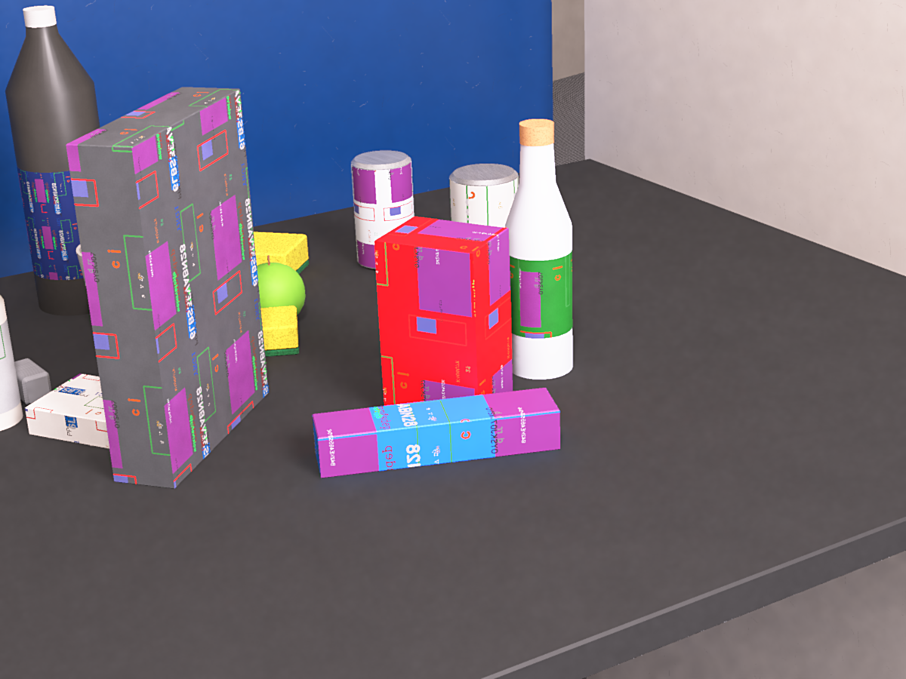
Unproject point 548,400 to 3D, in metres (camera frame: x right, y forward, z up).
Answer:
(0.079, 1.199, -0.050)

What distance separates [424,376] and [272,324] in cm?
22.4

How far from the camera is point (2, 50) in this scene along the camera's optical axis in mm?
1681

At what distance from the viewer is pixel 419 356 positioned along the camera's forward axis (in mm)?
1228

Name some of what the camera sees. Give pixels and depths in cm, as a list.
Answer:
- bottle (40,140): 145.0 cm
- box (444,310): 120.0 cm

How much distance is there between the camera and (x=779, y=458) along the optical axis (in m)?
1.167

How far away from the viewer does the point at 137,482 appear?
45.87 inches

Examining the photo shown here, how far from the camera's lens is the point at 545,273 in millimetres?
1288

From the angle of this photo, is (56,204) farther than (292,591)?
Yes

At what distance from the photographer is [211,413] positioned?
1209 mm

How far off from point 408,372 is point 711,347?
31.7 centimetres

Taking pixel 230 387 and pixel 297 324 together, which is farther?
pixel 297 324

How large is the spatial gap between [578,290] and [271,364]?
348 mm

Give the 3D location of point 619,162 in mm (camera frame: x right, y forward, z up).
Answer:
(223, 1945, 237)

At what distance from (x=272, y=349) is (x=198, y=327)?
0.739 ft

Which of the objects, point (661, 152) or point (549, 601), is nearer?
point (549, 601)

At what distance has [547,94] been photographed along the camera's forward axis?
208.2cm

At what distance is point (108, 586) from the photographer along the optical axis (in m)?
1.026
